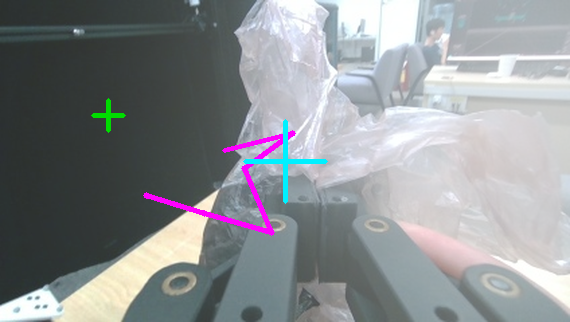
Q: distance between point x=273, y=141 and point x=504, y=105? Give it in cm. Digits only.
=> 162.1
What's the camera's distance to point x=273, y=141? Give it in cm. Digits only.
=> 10.5
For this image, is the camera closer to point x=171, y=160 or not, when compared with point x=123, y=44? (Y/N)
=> N
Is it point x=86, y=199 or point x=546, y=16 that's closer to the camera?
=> point x=86, y=199
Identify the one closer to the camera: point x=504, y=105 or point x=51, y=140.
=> point x=51, y=140
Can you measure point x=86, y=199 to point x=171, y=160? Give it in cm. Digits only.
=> 38.7
